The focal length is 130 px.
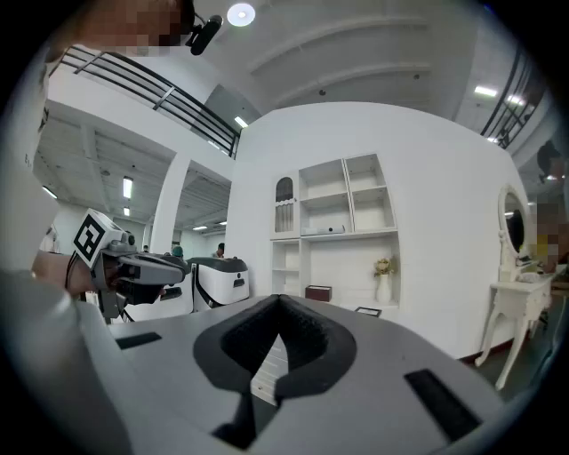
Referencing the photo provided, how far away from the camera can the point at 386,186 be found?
799mm

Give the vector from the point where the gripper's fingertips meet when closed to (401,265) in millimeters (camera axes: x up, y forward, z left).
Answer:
(-174, 564, -768)

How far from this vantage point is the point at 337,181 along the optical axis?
123.1cm

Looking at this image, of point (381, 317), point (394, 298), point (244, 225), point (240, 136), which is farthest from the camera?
point (240, 136)

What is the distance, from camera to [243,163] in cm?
211.8

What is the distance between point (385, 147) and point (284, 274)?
1.612 m

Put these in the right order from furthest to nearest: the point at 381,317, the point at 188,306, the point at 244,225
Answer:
the point at 244,225 → the point at 188,306 → the point at 381,317

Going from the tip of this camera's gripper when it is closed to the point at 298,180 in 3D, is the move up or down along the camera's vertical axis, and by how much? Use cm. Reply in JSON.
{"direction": "up", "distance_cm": 49.1}

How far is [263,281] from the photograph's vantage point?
142.7 centimetres

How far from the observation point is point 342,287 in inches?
40.71

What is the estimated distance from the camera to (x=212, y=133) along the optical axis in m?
2.215

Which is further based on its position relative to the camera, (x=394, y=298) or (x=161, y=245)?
(x=161, y=245)

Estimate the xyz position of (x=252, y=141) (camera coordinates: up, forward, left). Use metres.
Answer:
(1.580, 2.142, 0.526)

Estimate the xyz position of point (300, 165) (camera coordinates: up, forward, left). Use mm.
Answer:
(744, 1474, -219)

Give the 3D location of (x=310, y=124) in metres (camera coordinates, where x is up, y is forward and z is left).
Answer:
(1.412, 1.524, -0.397)

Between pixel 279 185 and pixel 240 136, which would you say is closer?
pixel 279 185

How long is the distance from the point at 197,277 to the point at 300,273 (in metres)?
0.922

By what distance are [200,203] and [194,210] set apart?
0.668 metres

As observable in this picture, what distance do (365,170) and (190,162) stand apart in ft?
7.271

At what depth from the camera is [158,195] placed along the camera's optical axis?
8.938 feet

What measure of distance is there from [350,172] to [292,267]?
1084 millimetres

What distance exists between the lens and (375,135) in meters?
1.064

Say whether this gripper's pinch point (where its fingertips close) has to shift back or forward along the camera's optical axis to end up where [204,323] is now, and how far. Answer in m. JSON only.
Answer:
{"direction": "back", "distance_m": 0.048}

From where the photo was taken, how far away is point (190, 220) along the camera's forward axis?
5014mm

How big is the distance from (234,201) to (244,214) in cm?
38.5

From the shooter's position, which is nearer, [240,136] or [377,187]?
[377,187]

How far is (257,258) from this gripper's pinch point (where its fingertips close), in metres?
1.481
